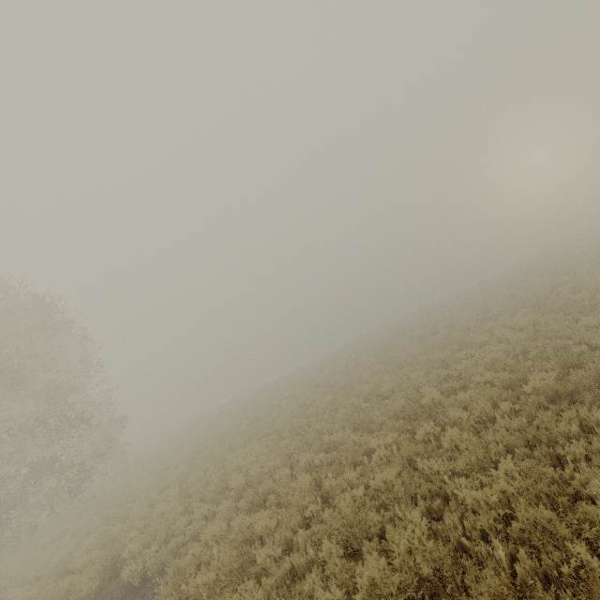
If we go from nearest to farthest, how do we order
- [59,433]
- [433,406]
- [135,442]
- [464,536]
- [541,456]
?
[464,536]
[541,456]
[433,406]
[59,433]
[135,442]

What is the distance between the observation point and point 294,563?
218 inches

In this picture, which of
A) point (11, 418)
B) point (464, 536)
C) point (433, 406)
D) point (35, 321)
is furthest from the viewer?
point (35, 321)

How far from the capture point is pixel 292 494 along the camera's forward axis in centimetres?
798

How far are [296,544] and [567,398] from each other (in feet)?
21.5

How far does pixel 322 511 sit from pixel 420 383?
6.35 metres

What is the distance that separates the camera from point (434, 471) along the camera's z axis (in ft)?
20.3

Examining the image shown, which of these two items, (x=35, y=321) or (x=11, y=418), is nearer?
(x=11, y=418)

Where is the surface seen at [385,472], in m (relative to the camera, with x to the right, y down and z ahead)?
(1.79, 3.61, 6.27)

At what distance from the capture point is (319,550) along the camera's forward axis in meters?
5.65

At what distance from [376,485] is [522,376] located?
4967 millimetres

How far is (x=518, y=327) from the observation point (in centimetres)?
1401

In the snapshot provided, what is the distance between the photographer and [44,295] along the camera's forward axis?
19.8 m

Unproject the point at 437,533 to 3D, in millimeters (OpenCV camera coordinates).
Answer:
(2312, 3938, 5051)

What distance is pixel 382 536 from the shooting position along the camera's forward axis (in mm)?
5352

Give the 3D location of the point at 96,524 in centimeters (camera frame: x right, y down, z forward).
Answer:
(-937, 1032, 1379)

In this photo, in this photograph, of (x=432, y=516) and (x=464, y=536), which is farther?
(x=432, y=516)

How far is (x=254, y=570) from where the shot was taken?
5.84 m

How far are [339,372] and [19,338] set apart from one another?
21.1 meters

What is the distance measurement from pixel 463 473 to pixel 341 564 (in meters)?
3.01

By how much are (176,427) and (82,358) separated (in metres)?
26.3

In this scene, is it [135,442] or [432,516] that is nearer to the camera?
[432,516]

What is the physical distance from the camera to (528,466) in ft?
16.0
